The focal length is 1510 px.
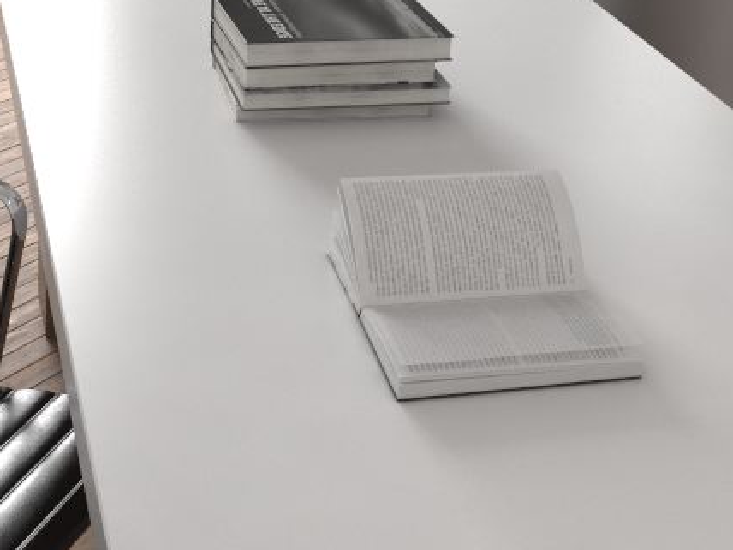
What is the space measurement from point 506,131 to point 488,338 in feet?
1.90

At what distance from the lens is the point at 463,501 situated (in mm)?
1173

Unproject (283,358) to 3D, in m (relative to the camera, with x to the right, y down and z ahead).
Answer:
(-0.07, 0.07, 1.35)

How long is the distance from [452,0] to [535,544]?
1349 millimetres

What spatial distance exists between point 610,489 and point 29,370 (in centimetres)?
172

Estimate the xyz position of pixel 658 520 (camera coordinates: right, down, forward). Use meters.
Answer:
(0.22, 0.19, 1.16)

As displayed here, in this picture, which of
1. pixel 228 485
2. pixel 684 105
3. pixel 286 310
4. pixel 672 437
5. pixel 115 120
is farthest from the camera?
pixel 684 105

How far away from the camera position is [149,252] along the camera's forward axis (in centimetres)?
151

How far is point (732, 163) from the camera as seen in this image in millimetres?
1806

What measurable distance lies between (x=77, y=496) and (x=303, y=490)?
39 centimetres

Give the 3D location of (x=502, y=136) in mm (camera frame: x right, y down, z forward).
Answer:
(166, -169, 1839)

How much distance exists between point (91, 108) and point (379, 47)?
348 millimetres

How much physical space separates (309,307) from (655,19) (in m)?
3.06

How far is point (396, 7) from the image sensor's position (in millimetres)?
1928

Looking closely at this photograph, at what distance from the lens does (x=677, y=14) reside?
4.17 meters

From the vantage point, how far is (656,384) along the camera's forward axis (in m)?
1.34

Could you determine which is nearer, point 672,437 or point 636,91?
point 672,437

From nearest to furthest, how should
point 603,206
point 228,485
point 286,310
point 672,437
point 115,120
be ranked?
point 228,485 < point 672,437 < point 286,310 < point 603,206 < point 115,120

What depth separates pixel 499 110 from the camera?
1.92 m

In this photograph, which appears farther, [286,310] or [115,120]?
[115,120]

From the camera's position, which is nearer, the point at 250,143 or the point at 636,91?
the point at 250,143

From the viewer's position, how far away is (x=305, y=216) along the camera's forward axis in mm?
1605

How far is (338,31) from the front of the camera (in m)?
1.83
